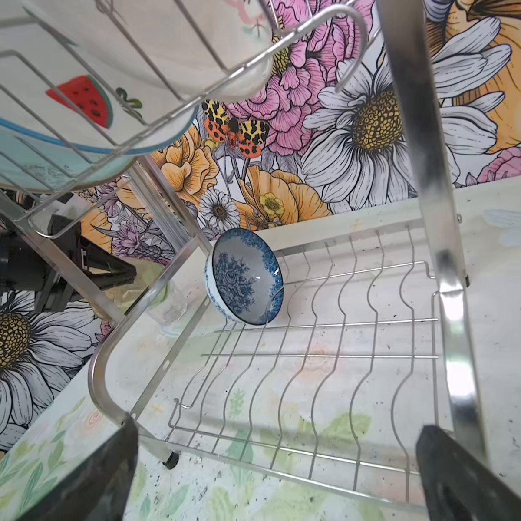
On which side, left or right, of the fingers is the dish rack at (360, 263)? Reply in plain English.
Answer: Horizontally, the dish rack at (360, 263) is offset from the gripper to the right.
left/right distance from the fingertips to the blue-and-white bowl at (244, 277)
(Unit: inches) Reply in plain English.
Answer: The lateral shift required before the jaws line up with the blue-and-white bowl is 1.7 in to the left.
How much approach distance remains between the fingertips and the dish rack at (360, 263) (inches)? Reply in plain English.
Answer: The dish rack at (360, 263) lies ahead of the gripper tips, along the gripper axis, by 13.6 in.
Depth to the blue-and-white bowl, please. (Unit: inches) Reply in plain English.
Answer: Seen from the camera, the blue-and-white bowl lies at a depth of 16.3 in.
